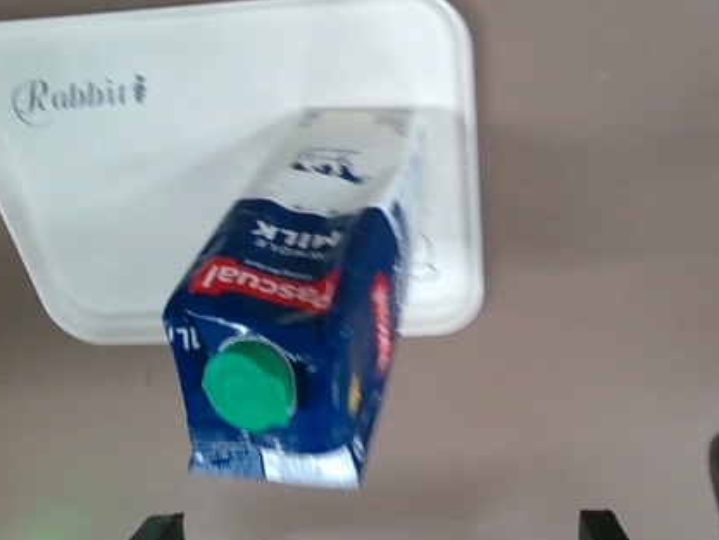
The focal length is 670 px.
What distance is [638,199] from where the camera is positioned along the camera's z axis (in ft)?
1.28

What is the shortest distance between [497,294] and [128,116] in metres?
0.25

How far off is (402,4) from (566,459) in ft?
1.18

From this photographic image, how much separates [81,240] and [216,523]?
11.47 inches

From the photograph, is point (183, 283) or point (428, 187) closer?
point (183, 283)

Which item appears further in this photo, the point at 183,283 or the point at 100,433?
the point at 100,433

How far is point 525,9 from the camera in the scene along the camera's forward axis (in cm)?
34.8

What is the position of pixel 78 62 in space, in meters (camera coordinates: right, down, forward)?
(-0.159, -0.118, 0.398)

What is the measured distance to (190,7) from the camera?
1.221 ft

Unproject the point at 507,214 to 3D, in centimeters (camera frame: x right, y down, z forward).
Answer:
(9.3, -3.4, 41.1)

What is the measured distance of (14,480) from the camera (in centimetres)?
60.9

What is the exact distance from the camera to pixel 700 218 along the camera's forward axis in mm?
391

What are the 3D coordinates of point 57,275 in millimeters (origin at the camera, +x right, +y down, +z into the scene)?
(-206, 4, 479)

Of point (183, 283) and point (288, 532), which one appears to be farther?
point (288, 532)

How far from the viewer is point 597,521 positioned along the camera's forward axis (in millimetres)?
135

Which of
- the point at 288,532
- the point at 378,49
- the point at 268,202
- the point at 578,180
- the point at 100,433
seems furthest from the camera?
the point at 288,532

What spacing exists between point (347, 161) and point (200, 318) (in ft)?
0.40

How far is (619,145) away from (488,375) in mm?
190

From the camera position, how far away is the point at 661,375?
456 millimetres

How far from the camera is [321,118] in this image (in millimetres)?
375

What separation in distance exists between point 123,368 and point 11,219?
0.13 m

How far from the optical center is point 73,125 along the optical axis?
16.47 inches

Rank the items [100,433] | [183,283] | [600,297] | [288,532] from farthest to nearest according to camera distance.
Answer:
[288,532] → [100,433] → [600,297] → [183,283]
